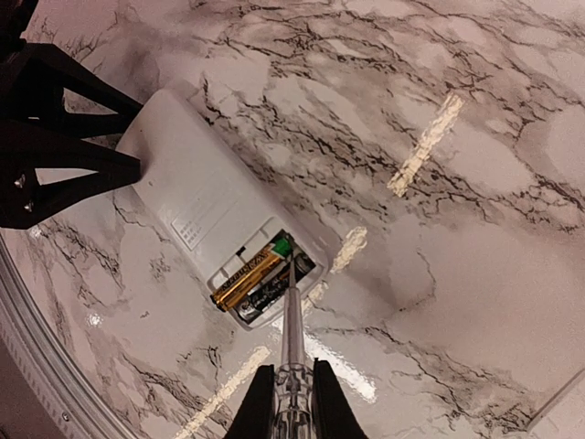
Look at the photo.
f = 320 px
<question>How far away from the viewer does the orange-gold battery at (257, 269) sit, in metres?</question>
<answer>It's 0.137 metres away.</answer>
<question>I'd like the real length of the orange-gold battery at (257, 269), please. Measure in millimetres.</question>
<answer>Approximately 44 millimetres.</answer>
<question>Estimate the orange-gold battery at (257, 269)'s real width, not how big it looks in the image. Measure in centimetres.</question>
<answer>Somewhere near 1.0 centimetres.</answer>
